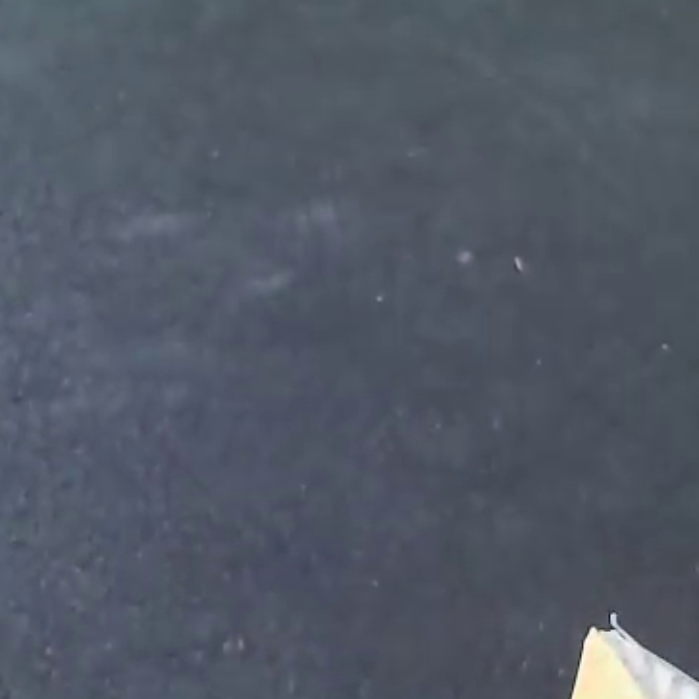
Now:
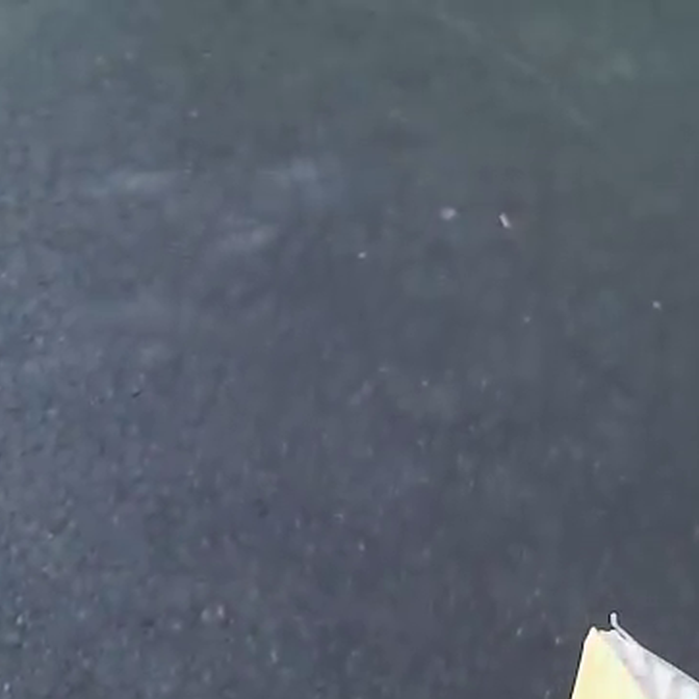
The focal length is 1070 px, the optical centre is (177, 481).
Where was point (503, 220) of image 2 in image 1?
[517, 263]
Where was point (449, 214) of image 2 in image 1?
[465, 257]
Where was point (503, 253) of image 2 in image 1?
[513, 295]
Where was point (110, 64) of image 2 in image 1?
[132, 101]
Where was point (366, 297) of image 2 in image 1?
[381, 339]
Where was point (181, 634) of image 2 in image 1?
[203, 665]
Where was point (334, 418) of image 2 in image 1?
[349, 459]
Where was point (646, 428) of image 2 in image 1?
[647, 467]
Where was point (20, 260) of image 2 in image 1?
[46, 300]
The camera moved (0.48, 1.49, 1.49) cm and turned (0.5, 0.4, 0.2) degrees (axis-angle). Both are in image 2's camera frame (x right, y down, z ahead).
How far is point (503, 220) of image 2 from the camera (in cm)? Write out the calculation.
Same point in image 1: (517, 263)
Lens distortion: too large to triangulate
Depth by eye ≈ 34.2 cm
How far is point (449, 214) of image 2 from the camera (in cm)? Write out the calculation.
Same point in image 1: (465, 257)
Lens distortion: too large to triangulate
Depth by eye ≈ 34.5 cm
